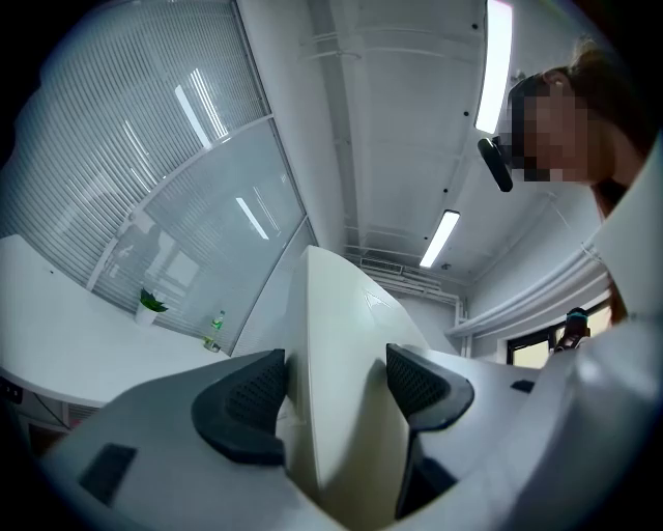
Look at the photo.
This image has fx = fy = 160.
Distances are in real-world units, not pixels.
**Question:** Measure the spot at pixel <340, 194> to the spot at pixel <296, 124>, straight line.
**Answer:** 5.1 feet

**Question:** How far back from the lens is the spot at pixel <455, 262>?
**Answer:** 9.0 feet

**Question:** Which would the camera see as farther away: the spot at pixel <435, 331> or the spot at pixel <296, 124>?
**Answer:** The spot at pixel <435, 331>

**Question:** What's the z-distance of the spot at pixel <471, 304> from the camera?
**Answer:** 8.6 feet

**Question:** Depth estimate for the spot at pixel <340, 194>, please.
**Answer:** 8.9 feet

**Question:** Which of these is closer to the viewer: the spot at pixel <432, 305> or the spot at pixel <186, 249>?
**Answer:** The spot at pixel <186, 249>

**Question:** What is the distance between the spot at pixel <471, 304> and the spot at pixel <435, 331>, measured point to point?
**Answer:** 3.2 feet

